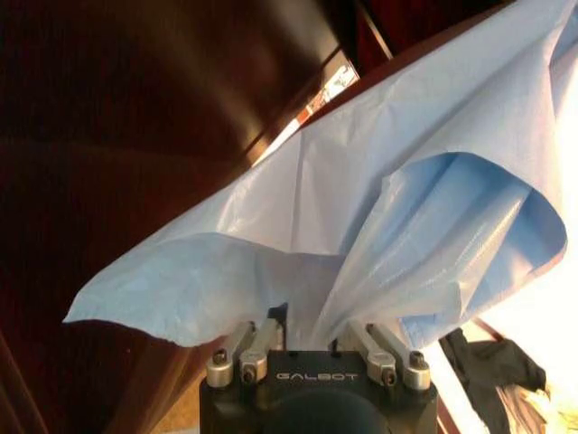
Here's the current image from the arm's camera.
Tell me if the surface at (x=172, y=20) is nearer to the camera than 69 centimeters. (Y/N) Y.
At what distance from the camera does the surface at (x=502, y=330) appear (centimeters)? The depth of the surface at (x=502, y=330) is 209.5 centimeters.
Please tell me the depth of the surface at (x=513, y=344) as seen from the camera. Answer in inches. The surface at (x=513, y=344) has a depth from the camera of 77.8 inches.
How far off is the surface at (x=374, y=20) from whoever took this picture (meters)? Relative to the camera, the surface at (x=374, y=20) sits at a depth of 0.729 meters.
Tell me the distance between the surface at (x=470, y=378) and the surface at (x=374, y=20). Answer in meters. The straight-line distance between the surface at (x=470, y=378) and the surface at (x=374, y=20) is 1.731 meters.
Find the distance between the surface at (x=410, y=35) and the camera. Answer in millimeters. Looking through the camera, the surface at (x=410, y=35) is about 573 millimeters away.
